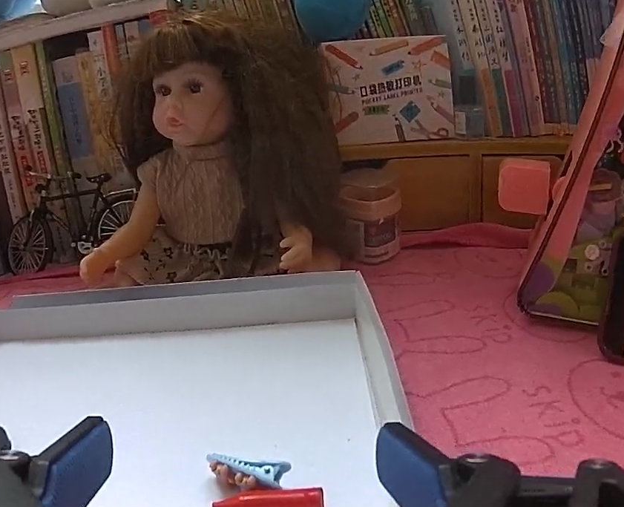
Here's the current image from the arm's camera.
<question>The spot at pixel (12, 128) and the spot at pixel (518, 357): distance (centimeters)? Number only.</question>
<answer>50.9</answer>
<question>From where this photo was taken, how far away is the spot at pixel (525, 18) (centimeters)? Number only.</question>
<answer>49.4</answer>
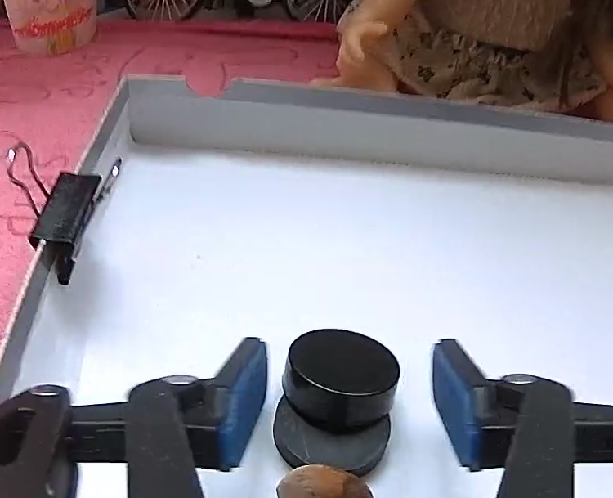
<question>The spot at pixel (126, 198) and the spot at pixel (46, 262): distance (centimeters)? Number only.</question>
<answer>6.7</answer>
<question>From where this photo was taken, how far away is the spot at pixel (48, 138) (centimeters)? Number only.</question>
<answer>27.1</answer>
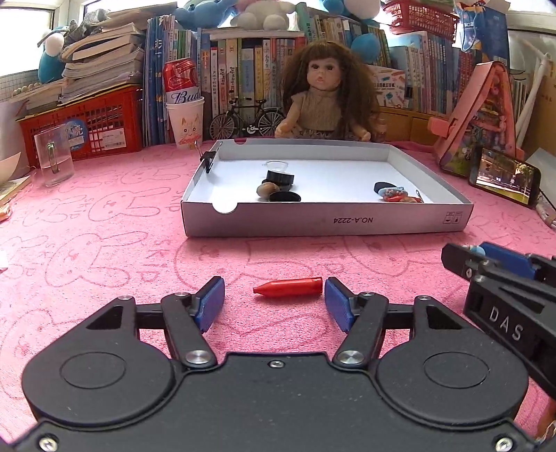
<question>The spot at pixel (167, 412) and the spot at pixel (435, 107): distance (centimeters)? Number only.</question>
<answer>78.1</answer>
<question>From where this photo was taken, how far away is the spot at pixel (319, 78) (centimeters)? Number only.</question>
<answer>42.0</answer>
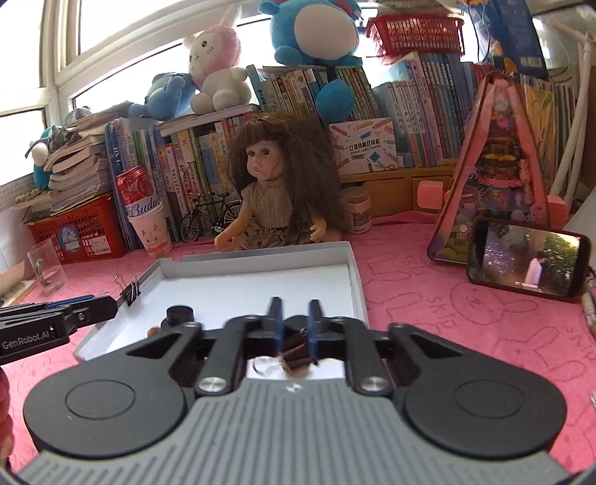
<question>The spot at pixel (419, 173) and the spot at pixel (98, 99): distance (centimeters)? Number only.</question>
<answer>94.8</answer>
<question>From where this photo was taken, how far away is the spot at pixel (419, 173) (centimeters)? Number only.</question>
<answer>47.3</answer>
